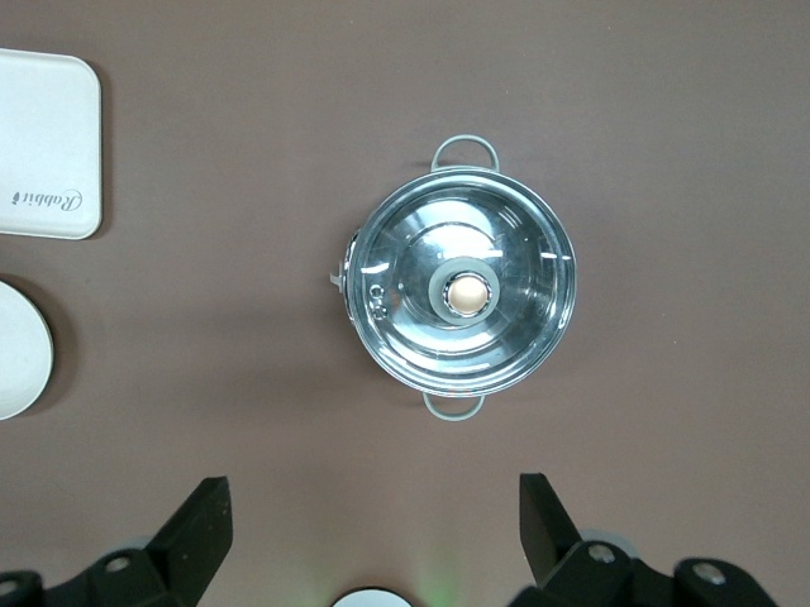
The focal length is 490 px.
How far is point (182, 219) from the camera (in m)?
0.622
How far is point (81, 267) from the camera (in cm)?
63.0
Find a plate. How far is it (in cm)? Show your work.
Pixel: (27, 347)
Endpoints: (26, 299), (26, 409)
Size in the image = 409 - 299 = 110 px
Physical size: about 14.6 cm
Distance = focal length * physical size / size in the image = 490 * 14.6 / 110 = 65.0 cm
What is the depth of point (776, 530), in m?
0.695
